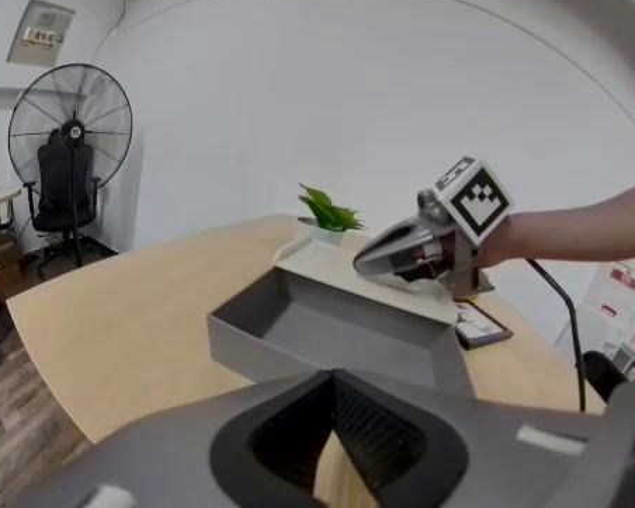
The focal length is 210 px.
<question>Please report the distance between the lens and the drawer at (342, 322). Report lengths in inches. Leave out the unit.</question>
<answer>10.6</answer>
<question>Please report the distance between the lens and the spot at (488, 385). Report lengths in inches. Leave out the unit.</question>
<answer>8.4</answer>
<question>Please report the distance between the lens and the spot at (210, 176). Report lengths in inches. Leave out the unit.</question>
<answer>43.3</answer>
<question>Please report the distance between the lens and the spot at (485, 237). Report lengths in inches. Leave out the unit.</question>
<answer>7.3</answer>
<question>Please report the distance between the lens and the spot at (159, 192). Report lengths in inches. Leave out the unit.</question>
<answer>47.9</answer>
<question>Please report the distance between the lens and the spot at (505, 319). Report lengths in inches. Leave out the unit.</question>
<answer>17.3</answer>
